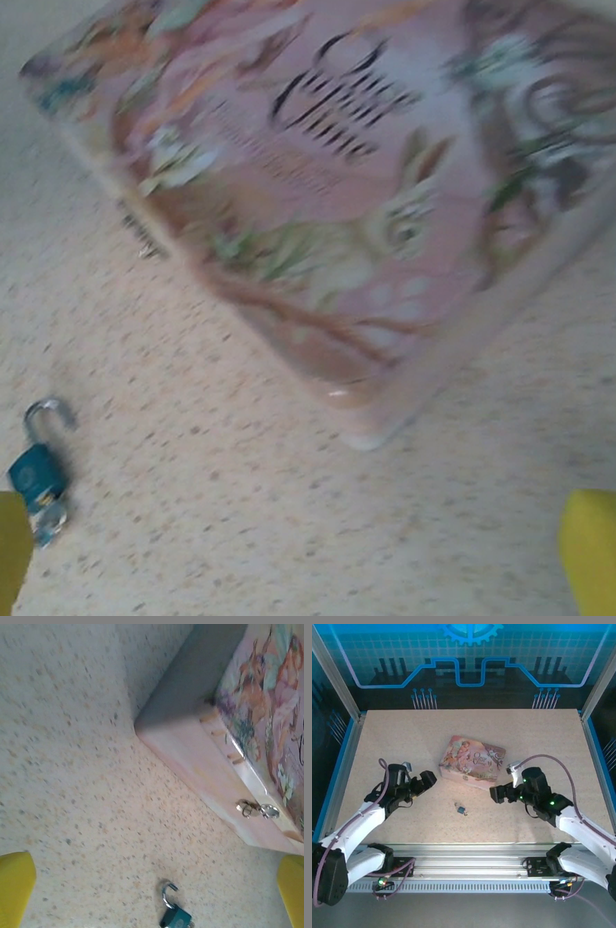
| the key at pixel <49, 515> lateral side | left |
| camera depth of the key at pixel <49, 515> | 250 mm |
